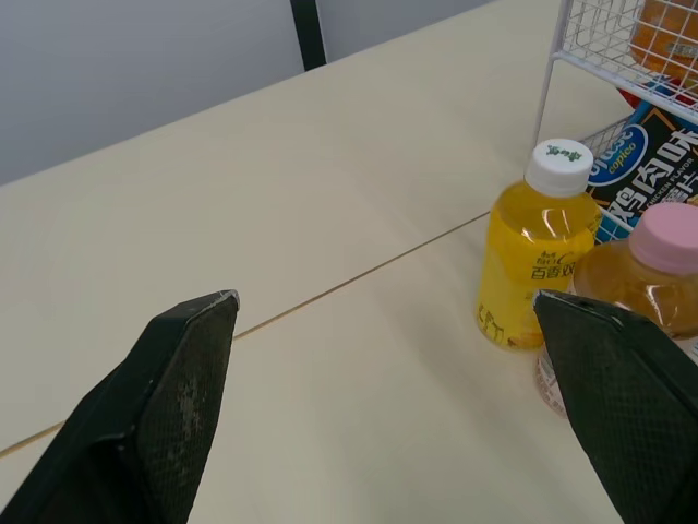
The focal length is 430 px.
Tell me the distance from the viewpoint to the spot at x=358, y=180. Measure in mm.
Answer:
approximately 461 millimetres
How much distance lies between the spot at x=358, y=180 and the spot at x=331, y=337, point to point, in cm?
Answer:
approximately 19.1 centimetres
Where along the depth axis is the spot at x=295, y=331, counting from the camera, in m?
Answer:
approximately 0.351 metres
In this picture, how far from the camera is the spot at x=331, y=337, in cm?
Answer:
approximately 34.3 centimetres
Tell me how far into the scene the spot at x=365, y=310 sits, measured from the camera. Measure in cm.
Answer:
approximately 35.5 centimetres
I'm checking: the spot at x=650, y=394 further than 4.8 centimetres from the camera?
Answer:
yes
